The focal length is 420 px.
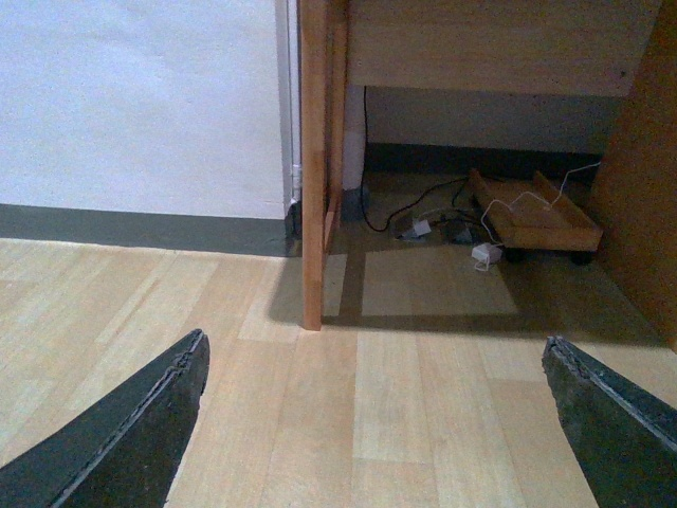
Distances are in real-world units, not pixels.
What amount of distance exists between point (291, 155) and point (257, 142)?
0.311 ft

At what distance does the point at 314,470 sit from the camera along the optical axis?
602 mm

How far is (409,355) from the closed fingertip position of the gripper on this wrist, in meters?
0.74

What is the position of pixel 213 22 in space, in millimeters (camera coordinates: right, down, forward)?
(-283, -538, 950)

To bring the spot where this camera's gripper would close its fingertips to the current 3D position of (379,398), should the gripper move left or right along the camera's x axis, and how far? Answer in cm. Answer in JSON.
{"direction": "right", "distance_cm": 6.1}

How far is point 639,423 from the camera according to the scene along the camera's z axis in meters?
0.07

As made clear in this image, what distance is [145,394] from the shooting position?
75mm

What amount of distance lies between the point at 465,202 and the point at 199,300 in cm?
95.4

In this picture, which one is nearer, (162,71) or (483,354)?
(483,354)

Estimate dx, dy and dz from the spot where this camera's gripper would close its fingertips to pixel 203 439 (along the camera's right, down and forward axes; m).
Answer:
(-0.214, 0.252, 0.538)

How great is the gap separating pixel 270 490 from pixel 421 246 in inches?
30.35

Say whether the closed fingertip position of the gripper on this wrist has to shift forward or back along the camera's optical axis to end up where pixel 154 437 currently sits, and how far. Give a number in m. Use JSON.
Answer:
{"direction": "back", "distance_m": 0.025}

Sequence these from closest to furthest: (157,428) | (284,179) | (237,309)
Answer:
(157,428), (237,309), (284,179)

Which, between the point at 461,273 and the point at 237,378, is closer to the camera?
the point at 237,378

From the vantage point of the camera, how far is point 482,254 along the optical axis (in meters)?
1.11

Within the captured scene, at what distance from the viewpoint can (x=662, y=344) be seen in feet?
2.82

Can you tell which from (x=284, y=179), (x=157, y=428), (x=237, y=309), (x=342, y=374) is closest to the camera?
(x=157, y=428)

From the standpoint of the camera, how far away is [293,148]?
1.13 metres

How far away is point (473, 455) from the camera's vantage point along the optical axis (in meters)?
0.62

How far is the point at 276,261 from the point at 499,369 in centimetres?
58.1

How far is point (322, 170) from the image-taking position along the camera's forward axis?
701mm

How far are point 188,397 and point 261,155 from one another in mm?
1101

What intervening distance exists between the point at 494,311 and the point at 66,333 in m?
0.90

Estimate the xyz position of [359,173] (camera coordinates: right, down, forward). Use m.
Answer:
(0.067, -0.276, 1.339)

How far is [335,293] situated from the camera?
3.178 ft

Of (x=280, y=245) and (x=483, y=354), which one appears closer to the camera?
(x=483, y=354)

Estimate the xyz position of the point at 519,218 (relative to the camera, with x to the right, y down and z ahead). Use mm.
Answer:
(540, -124, 1250)
